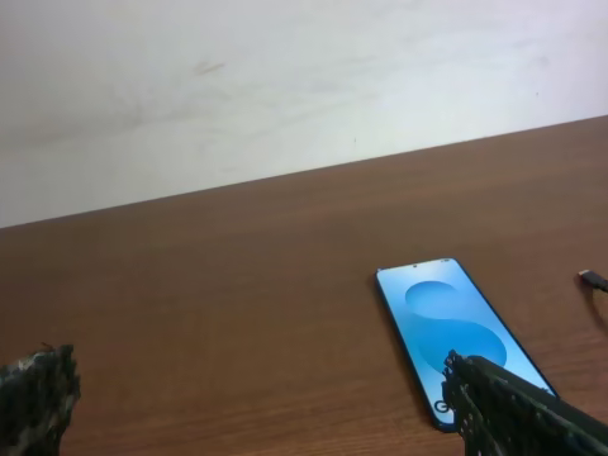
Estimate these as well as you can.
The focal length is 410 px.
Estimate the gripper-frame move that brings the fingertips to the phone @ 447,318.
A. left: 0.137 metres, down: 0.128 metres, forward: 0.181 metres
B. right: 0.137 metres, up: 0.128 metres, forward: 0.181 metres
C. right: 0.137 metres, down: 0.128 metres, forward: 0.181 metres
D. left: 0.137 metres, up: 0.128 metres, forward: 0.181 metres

C

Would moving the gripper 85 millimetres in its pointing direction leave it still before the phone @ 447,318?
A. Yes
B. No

A

